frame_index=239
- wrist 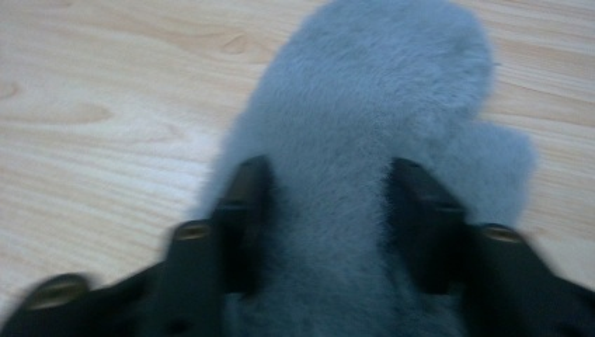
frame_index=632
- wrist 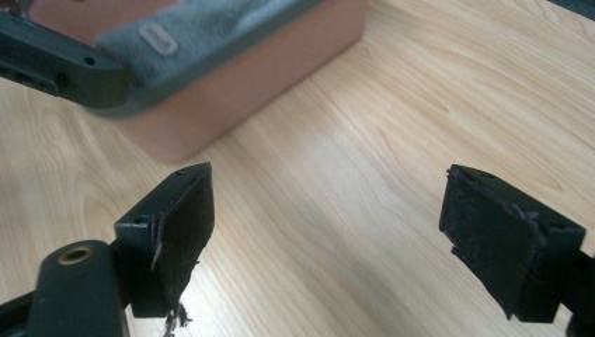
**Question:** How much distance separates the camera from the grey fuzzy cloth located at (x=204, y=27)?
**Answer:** about 235mm

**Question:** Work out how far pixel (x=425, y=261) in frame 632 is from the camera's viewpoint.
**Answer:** about 205mm

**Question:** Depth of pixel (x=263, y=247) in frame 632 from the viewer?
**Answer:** about 219mm

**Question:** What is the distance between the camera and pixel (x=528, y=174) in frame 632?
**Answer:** about 229mm

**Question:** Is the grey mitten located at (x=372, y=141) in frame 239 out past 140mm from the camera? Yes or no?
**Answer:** no

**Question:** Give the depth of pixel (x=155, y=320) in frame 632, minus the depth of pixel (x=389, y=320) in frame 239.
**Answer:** 121mm

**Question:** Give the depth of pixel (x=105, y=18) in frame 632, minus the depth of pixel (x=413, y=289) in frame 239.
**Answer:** 214mm

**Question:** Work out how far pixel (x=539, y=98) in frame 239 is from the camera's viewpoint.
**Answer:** about 141mm

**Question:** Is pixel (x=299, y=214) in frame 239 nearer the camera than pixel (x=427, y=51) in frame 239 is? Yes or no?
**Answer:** yes

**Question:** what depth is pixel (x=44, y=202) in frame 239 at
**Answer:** about 119mm

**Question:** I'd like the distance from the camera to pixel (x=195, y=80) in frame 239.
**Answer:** about 148mm

